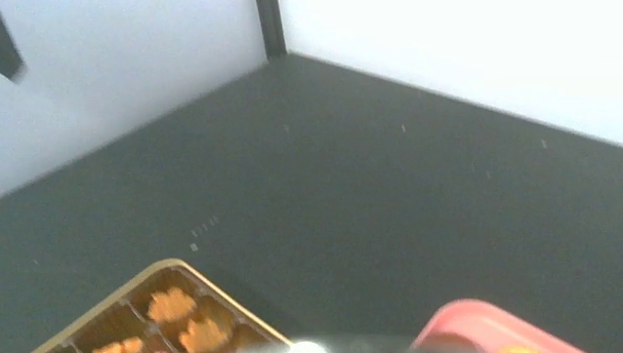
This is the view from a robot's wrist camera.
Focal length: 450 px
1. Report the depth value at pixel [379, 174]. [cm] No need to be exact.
~50 centimeters
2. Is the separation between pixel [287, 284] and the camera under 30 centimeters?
no
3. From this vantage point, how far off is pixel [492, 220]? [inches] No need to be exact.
~17 inches
